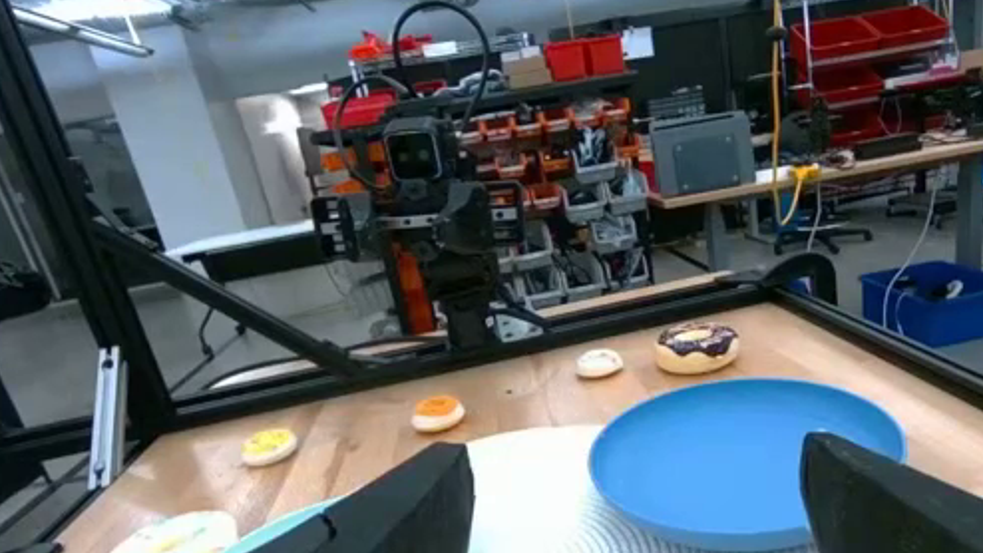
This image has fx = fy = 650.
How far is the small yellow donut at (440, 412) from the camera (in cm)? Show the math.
Physical span: about 4.8 cm
Edge pixels: (414, 414), (464, 414)
Span in pixels = 464 - 414 = 50 px
Depth = focal length * physical span / span in pixels = 650 * 4.8 / 50 = 62.4 cm
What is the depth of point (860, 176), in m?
2.234
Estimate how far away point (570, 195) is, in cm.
234.3
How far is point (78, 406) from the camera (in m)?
3.137
